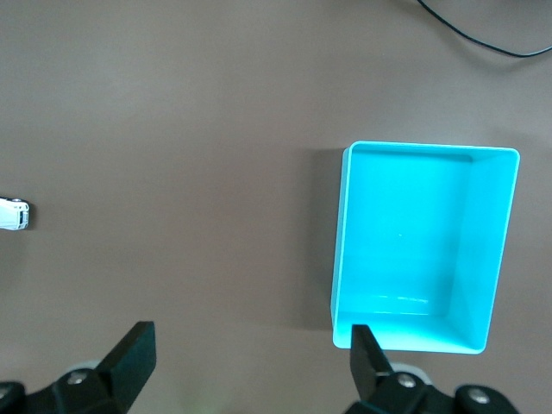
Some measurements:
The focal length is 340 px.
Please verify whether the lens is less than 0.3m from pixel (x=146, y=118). no
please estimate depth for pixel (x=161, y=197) roughly 0.590m
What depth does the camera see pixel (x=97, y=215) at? roughly 0.598m
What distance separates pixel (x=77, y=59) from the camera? roughly 0.551m
